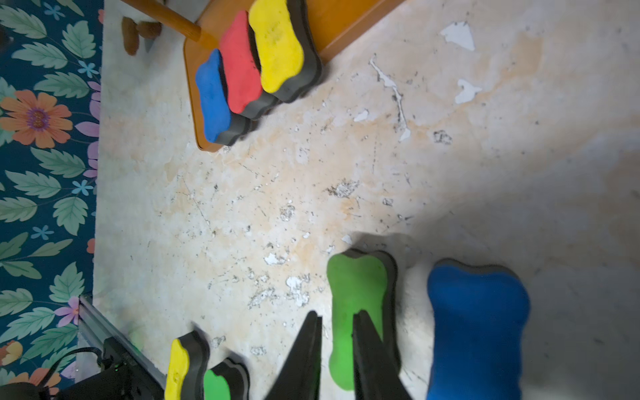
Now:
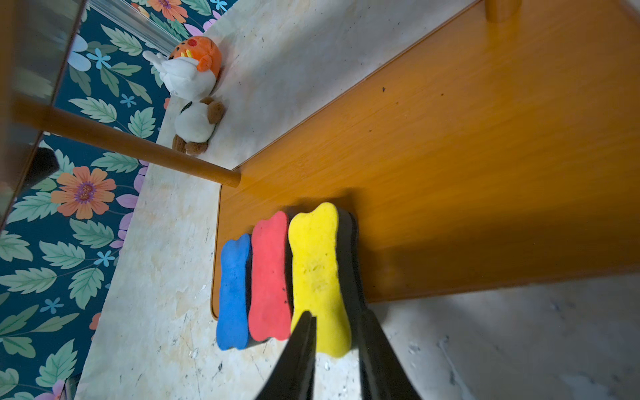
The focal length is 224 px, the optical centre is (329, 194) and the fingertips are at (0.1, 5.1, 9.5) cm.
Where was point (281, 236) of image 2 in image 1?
[243, 28]
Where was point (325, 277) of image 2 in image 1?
[281, 27]
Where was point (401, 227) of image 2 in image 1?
out of view
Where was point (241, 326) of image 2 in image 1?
[223, 112]
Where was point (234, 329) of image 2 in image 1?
[218, 118]
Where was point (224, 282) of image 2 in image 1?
[203, 96]
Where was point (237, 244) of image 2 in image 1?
[208, 62]
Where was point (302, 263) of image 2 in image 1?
[263, 32]
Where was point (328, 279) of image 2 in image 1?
[283, 28]
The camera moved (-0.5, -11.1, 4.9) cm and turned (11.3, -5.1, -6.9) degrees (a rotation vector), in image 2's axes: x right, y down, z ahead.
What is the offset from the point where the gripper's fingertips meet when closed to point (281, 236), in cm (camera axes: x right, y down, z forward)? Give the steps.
In image 1: (243, 28)
Lens distortion: small, but non-square pixels can throw off triangulation
Estimated depth: about 14.2 cm
Right of the camera: about -3.1 cm
Down from the camera: about 2.5 cm
Offset = (right, down, depth) - fingertips = (-3.1, 2.5, 14.2) - (0.1, 5.1, 9.5) = (-3.2, -2.6, 4.7) cm
If I closed now, would that point be between the fingertips? no
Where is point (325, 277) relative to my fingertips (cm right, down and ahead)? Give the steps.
In image 1: (281, 27)
Lens distortion: small, but non-square pixels can throw off triangulation
Estimated depth: about 11.5 cm
Right of the camera: about -0.2 cm
Down from the camera: about 3.9 cm
Offset = (right, down, depth) - fingertips = (-0.2, 3.9, 11.5) - (0.1, 5.1, 9.5) = (-0.3, -1.2, 2.0) cm
If I closed now, would that point be between the fingertips? no
